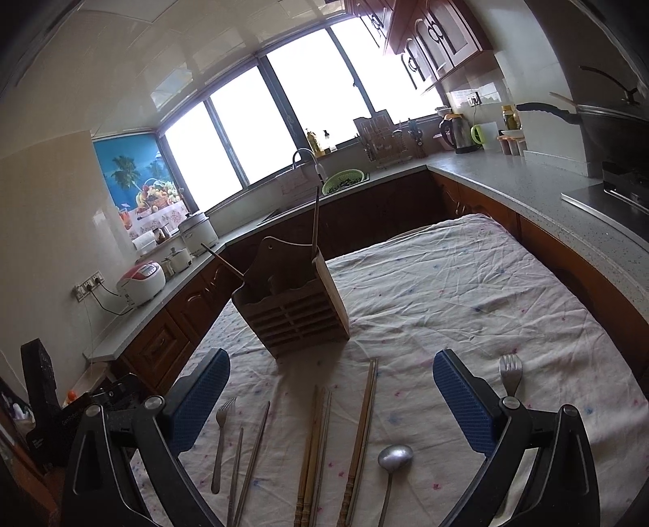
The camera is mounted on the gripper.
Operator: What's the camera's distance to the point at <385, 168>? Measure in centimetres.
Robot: approximately 161.8 centimetres
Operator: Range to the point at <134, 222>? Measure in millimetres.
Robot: approximately 1580 millimetres
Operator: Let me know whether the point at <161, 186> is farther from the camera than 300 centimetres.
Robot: nope
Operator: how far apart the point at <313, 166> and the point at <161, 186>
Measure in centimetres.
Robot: approximately 153.2 centimetres
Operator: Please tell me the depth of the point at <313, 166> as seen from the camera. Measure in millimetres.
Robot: approximately 1840 millimetres
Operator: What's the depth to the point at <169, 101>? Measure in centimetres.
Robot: approximately 157.5 centimetres
